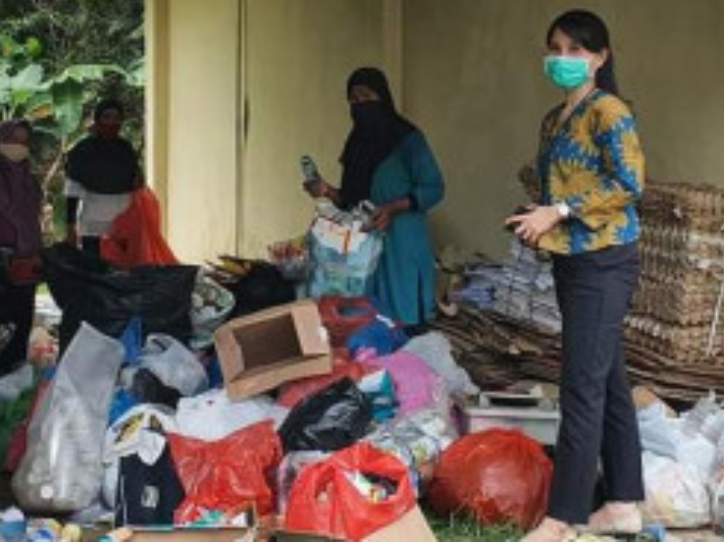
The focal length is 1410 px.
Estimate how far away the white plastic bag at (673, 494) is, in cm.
492.2
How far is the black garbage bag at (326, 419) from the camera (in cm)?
511.3
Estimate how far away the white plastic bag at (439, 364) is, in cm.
593.0
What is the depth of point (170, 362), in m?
5.746
